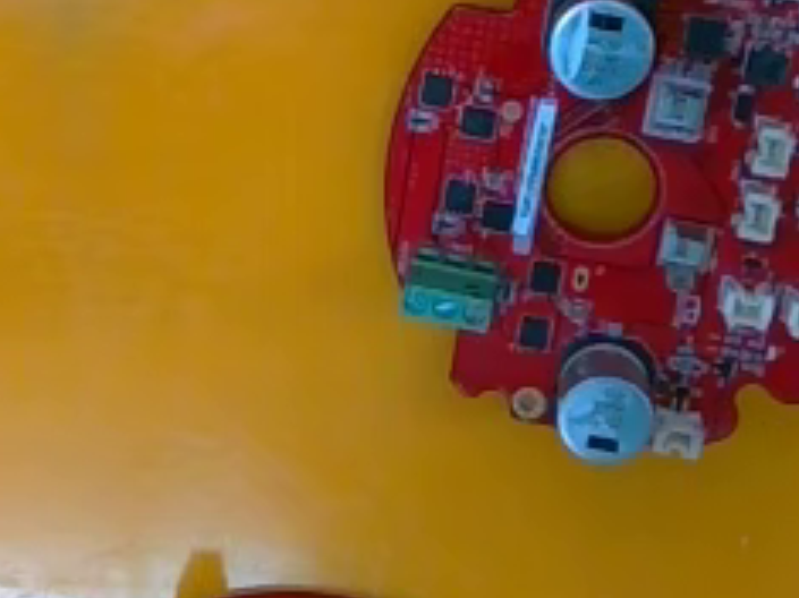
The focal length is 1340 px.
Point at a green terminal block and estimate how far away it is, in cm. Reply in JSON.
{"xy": [436, 287], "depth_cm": 22.6}
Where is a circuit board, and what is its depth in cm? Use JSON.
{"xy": [787, 202], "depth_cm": 22.2}
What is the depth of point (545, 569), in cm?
26.1
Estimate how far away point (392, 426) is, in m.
0.250
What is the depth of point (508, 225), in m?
0.232
